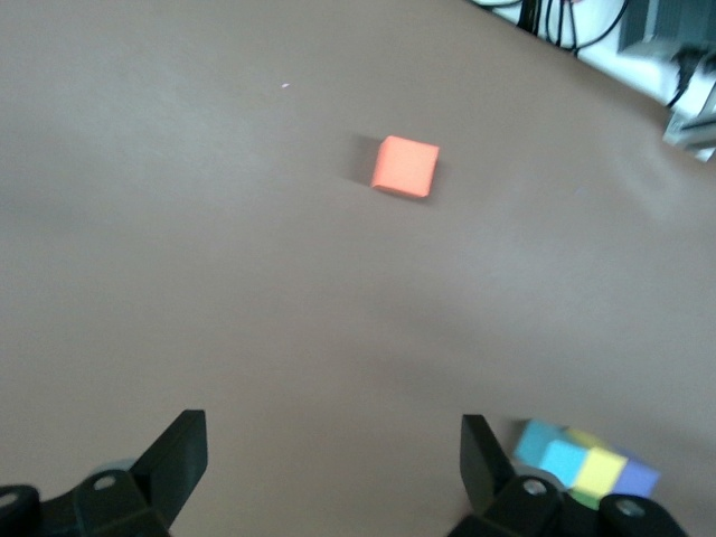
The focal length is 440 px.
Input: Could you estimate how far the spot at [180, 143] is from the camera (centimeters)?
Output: approx. 54.2 centimeters
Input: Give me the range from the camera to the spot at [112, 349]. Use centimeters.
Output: approx. 56.6 centimeters
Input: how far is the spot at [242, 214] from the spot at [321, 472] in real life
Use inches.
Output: approx. 15.0 inches
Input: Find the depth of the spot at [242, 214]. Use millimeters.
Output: approx. 561 millimeters
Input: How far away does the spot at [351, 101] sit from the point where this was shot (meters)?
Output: approx. 0.558 meters
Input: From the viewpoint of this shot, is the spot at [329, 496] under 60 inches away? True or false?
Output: true
